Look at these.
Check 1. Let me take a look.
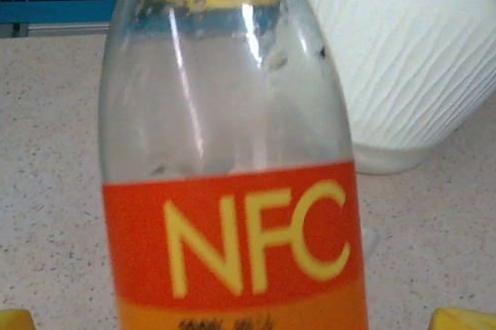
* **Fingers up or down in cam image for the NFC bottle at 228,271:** up
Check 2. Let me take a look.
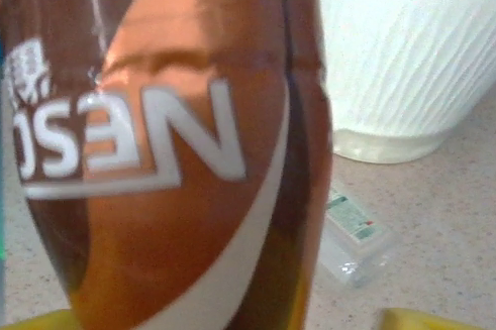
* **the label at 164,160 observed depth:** 5.7 centimeters
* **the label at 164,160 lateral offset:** left: 1.0 centimeters
